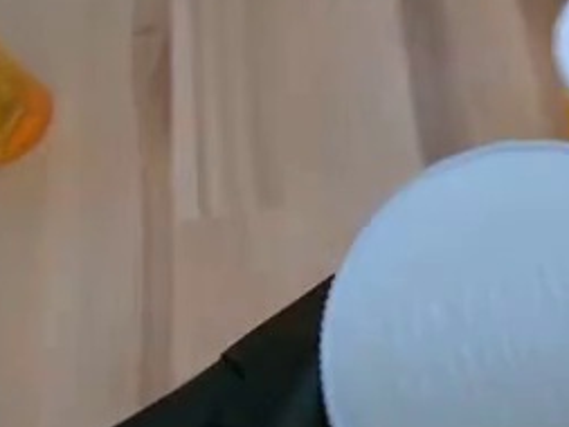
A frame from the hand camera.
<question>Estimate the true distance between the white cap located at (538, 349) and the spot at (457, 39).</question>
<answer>0.202m</answer>
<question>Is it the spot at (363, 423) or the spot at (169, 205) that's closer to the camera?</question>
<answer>the spot at (363, 423)</answer>
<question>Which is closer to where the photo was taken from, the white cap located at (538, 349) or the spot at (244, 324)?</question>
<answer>the white cap located at (538, 349)</answer>
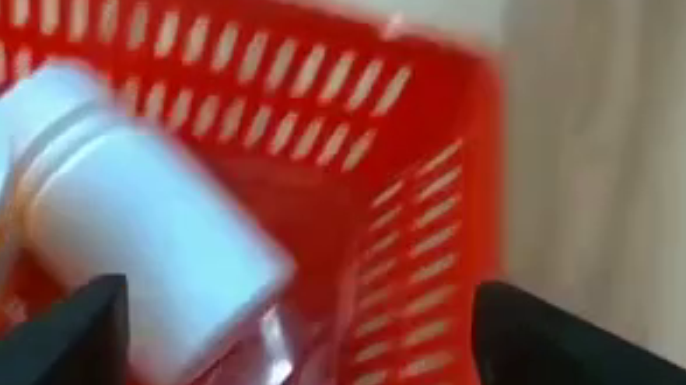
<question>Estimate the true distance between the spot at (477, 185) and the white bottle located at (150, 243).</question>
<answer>0.070m</answer>
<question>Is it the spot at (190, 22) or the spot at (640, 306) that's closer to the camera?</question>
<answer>the spot at (190, 22)</answer>
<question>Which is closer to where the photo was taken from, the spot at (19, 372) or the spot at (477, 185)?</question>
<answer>the spot at (19, 372)</answer>
